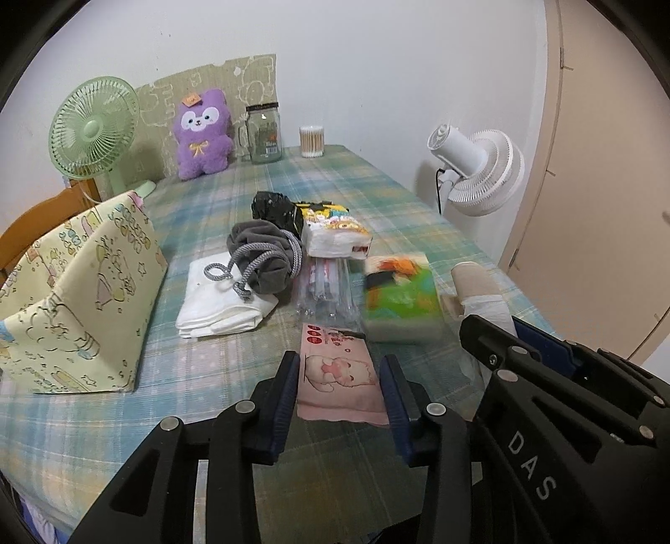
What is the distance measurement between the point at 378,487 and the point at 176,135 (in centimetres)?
69.6

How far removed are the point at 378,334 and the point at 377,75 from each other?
2.335 feet

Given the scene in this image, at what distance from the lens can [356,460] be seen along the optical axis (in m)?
0.120

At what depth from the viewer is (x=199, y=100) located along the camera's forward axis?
40.3 cm

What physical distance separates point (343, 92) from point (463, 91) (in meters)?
0.420

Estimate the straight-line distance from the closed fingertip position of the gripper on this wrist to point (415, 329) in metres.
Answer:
0.060

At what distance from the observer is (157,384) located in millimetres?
145

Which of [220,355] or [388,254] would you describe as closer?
[220,355]

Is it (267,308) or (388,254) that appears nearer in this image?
(267,308)

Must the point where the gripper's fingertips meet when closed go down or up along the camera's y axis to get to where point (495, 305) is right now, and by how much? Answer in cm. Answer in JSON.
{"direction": "up", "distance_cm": 2.8}

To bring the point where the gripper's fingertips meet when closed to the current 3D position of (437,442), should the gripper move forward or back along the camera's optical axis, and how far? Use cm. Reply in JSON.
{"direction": "back", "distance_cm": 6.9}

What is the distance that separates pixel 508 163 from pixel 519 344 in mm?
641

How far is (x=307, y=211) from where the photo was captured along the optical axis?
0.214 metres

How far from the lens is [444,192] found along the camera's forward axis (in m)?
0.654

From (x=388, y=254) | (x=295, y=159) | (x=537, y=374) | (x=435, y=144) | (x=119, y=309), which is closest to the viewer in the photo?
(x=537, y=374)

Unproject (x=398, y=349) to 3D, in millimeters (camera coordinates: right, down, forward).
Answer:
(42, 39, 174)

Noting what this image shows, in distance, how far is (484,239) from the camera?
1.097m

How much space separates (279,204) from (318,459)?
0.236 metres

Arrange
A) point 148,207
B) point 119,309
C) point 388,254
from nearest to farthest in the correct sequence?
point 119,309
point 388,254
point 148,207

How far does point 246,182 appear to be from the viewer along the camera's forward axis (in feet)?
1.369

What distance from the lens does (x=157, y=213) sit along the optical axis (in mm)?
357

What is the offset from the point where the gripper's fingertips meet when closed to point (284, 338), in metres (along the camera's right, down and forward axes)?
(-0.038, -0.002, 0.050)

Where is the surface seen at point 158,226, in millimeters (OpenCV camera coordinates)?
(-277, -104, 320)

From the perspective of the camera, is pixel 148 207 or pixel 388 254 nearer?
pixel 388 254

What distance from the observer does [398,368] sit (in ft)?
0.341

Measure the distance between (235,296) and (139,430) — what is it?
124 mm

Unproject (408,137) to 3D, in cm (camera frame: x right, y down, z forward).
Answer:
(21.7, -47.8, 66.7)
